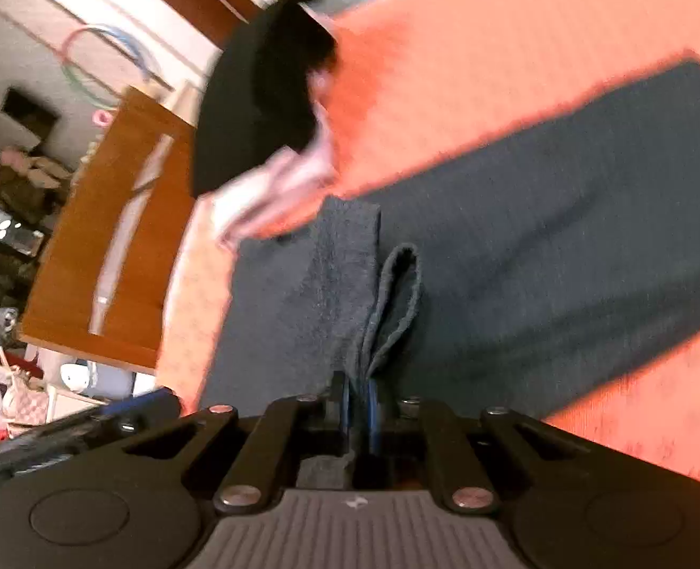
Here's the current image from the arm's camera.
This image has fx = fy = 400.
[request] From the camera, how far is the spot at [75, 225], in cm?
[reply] Estimated at 47.2 cm.
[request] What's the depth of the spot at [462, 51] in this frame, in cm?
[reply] The camera is 28.9 cm from the spot at [462, 51].
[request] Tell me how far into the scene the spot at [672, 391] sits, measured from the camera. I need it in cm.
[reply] Its depth is about 13.0 cm.
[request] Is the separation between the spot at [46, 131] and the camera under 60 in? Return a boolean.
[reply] false
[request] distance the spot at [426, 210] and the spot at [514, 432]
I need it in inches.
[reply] roughly 7.0 in
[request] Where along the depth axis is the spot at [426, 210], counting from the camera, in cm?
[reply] Maybe 23.6 cm.
